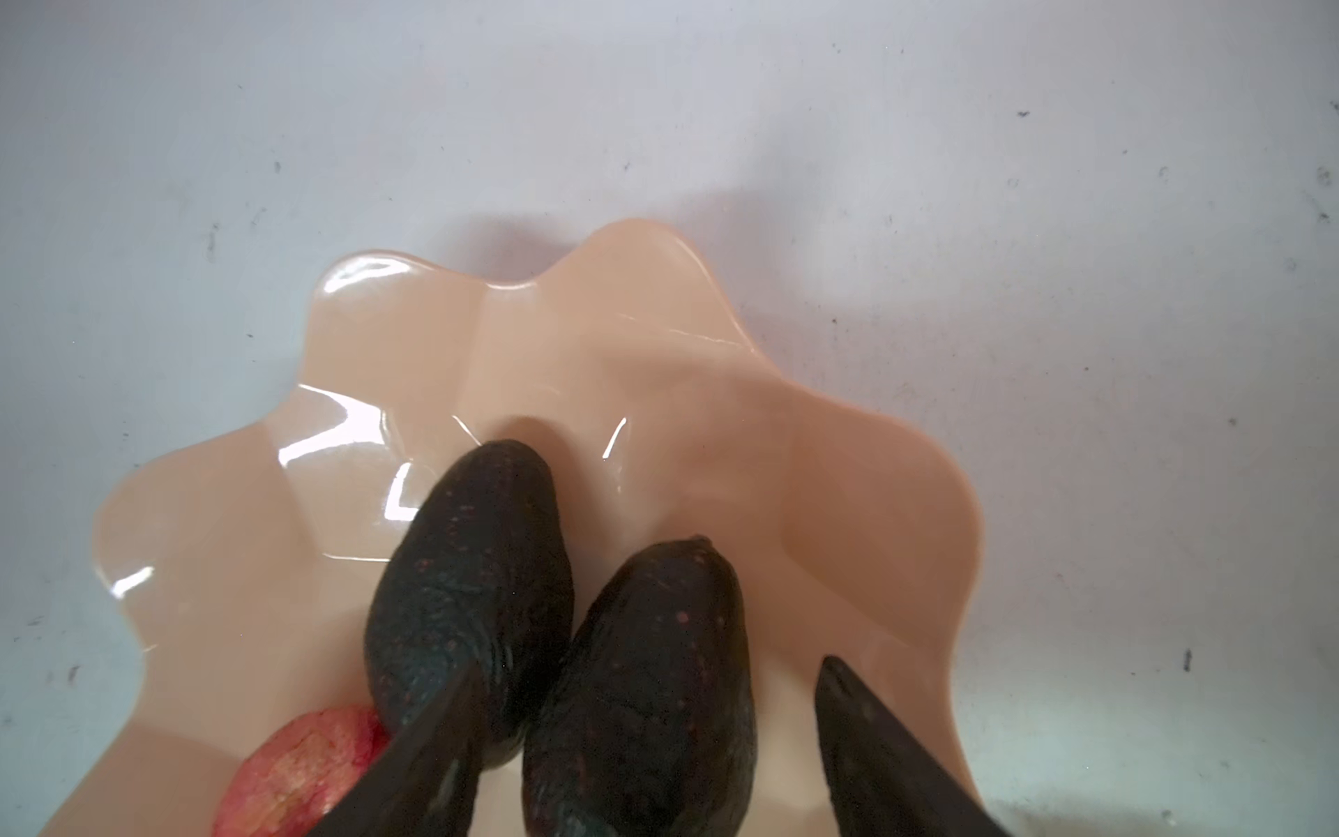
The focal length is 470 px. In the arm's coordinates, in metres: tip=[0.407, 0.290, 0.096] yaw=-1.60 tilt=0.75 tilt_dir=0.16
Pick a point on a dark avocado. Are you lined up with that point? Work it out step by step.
Dark avocado: pixel (644, 734)
Where the gripper would land if it went straight down: (659, 656)
Error right in the picture ≈ -0.004 m
Error up in the picture ≈ -0.015 m
Picture right, in the arm's axes = (cos(yaw), sin(yaw)) = (cos(-1.60), sin(-1.60)) = (-0.029, -1.000)
Picture up, in the arm's axes = (-sin(yaw), cos(yaw)) = (1.000, -0.029)
Move = error right × picture right + error up × picture up = -0.004 × (-0.029, -1.000) + (-0.015) × (1.000, -0.029) = (-0.015, 0.004) m
New position = tip + move = (0.407, 0.290) + (-0.015, 0.004) = (0.392, 0.294) m
Length of the move = √((-0.015)² + 0.004²) = 0.016 m
Lined up (within 0.02 m)? 0.016 < 0.02, so yes
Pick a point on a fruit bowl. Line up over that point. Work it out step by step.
Fruit bowl: pixel (602, 361)
Where the gripper would land if it went straight down: (659, 656)
Error right in the picture ≈ -0.021 m
Error up in the picture ≈ 0.082 m
Picture right, in the arm's axes = (cos(yaw), sin(yaw)) = (cos(-1.60), sin(-1.60)) = (-0.029, -1.000)
Picture up, in the arm's axes = (-sin(yaw), cos(yaw)) = (1.000, -0.029)
Move = error right × picture right + error up × picture up = -0.021 × (-0.029, -1.000) + 0.082 × (1.000, -0.029) = (0.083, 0.019) m
New position = tip + move = (0.407, 0.290) + (0.083, 0.019) = (0.490, 0.309) m
Length of the move = √(0.083² + 0.019²) = 0.085 m
Lined up to begin with (within 0.02 m)? 0.085 ≥ 0.02, so no
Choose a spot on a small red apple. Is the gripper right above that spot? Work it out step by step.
Small red apple: pixel (304, 768)
Where the gripper would land if it went straight down: (659, 656)
Error right in the picture ≈ -0.099 m
Error up in the picture ≈ -0.029 m
Picture right, in the arm's axes = (cos(yaw), sin(yaw)) = (cos(-1.60), sin(-1.60)) = (-0.029, -1.000)
Picture up, in the arm's axes = (-sin(yaw), cos(yaw)) = (1.000, -0.029)
Move = error right × picture right + error up × picture up = -0.099 × (-0.029, -1.000) + (-0.029) × (1.000, -0.029) = (-0.026, 0.100) m
New position = tip + move = (0.407, 0.290) + (-0.026, 0.100) = (0.381, 0.390) m
Length of the move = √((-0.026)² + 0.100²) = 0.103 m
Lined up (within 0.02 m)? 0.103 ≥ 0.02, so no
